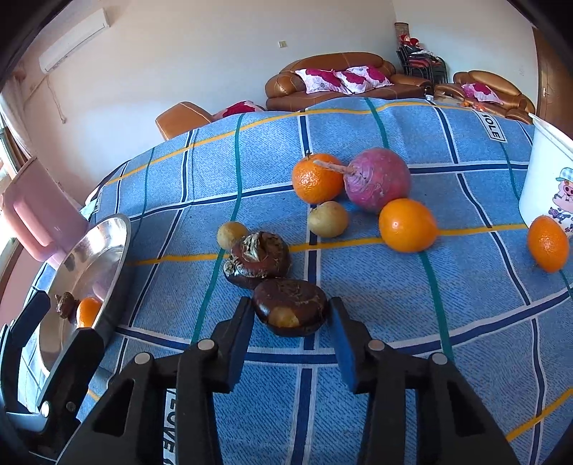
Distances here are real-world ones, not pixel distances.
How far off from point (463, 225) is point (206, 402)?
0.647ft

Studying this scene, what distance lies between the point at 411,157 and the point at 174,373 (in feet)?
0.773

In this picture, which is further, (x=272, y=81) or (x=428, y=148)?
(x=272, y=81)

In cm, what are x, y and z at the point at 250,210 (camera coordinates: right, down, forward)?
(-3.7, -3.5, 20.8)

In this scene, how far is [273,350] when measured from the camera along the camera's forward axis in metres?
0.117

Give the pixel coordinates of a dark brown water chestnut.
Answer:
(290,312)

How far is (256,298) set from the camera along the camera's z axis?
4.42 inches

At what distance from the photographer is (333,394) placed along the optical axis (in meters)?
0.093

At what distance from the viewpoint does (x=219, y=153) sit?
230 millimetres

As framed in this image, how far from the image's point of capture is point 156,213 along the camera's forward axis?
24.6cm

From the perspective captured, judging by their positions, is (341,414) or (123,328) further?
(123,328)

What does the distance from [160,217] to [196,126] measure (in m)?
1.005

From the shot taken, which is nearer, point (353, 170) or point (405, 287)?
point (405, 287)

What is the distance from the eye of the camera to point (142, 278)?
7.31 inches

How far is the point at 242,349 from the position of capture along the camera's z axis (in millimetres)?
87

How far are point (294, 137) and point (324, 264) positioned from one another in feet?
0.442

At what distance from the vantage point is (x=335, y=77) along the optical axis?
172.3 cm

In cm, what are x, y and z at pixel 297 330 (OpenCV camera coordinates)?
(0.4, 4.0, 10.0)
